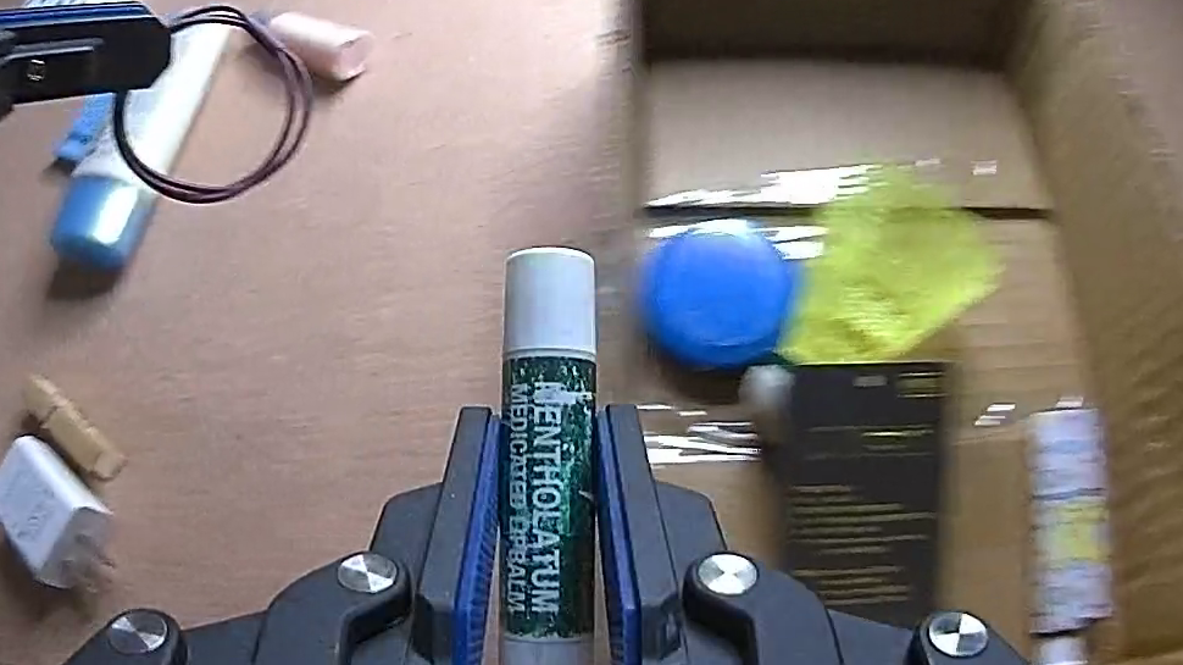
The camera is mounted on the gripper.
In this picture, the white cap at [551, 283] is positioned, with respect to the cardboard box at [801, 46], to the left.
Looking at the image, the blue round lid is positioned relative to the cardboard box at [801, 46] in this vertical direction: down.
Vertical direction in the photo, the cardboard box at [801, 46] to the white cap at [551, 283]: down.
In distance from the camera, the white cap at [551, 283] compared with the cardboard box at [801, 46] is closer.
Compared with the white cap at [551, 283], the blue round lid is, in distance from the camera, farther.
